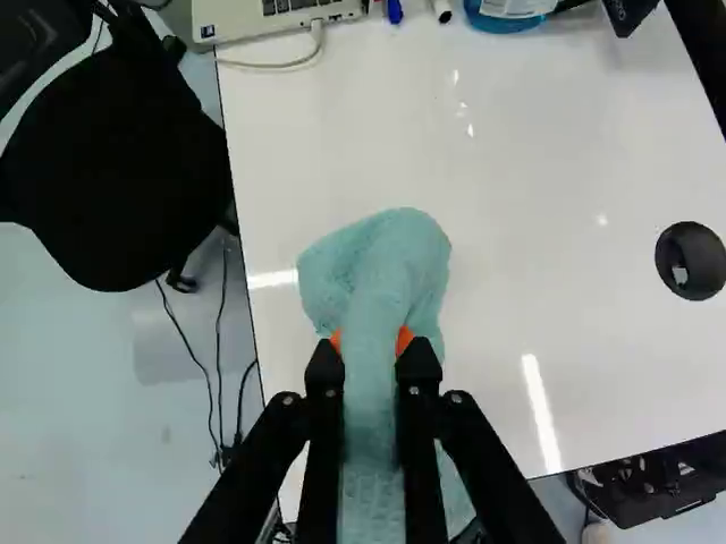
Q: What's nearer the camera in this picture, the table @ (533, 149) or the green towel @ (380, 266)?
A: The green towel is in front.
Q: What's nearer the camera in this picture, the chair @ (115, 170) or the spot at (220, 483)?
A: The spot at (220, 483) is in front.
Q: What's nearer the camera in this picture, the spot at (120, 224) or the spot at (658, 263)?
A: The spot at (658, 263) is in front.
